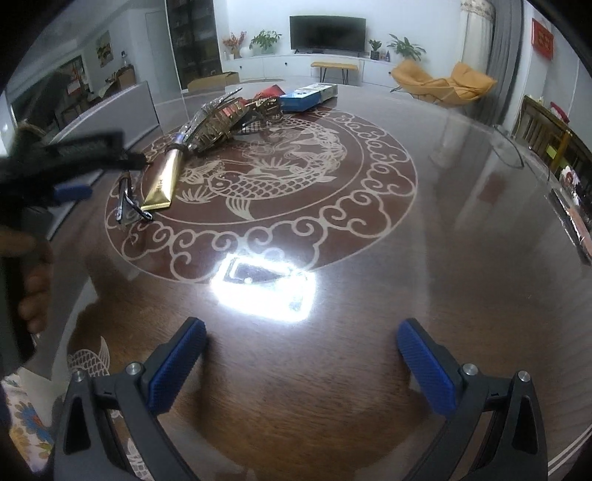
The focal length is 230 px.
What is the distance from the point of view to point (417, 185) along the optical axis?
18.8 cm

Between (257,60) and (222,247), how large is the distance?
312.6cm

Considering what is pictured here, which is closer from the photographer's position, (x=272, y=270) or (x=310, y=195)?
(x=272, y=270)

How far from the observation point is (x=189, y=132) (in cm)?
20.2

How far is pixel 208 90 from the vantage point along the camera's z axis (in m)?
0.46

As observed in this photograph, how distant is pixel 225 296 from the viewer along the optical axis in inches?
5.10

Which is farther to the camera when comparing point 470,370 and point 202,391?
point 202,391

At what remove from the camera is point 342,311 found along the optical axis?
0.402 feet

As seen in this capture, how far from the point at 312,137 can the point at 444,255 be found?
0.627 feet

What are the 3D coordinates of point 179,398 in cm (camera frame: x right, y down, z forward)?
(-6.6, 7.9, 9.3)

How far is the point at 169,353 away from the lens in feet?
0.25

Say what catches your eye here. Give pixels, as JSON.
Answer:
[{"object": "glasses", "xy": [121, 201]}]

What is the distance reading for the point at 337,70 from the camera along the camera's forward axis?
192.2 cm

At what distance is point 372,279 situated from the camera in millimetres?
134

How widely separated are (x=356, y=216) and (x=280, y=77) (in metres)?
2.99

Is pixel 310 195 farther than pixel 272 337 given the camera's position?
Yes

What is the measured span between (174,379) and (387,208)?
177 mm

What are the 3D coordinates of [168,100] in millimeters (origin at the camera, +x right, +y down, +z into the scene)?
(-392, -461, 481)
